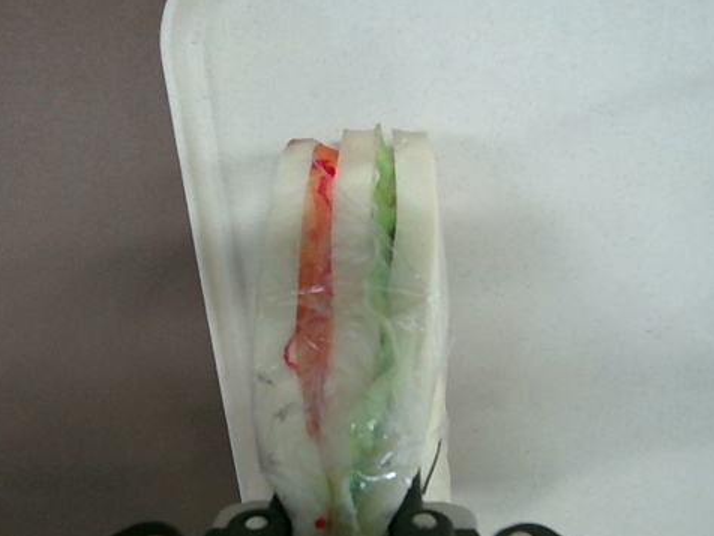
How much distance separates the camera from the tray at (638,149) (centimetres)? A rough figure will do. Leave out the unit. 19
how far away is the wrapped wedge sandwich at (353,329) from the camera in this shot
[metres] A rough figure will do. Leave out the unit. 0.13
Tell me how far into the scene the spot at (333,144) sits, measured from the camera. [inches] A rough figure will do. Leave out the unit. 8
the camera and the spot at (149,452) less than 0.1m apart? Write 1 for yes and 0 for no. 0
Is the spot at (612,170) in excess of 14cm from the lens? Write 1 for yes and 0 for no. 1
